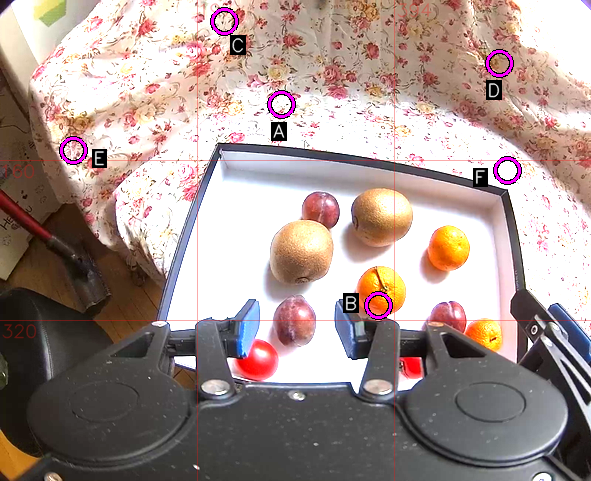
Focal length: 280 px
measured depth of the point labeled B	200 millimeters.
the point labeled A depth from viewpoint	349 millimeters.
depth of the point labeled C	240 millimeters.
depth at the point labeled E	221 millimeters.
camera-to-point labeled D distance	267 millimeters.
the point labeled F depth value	299 millimeters.
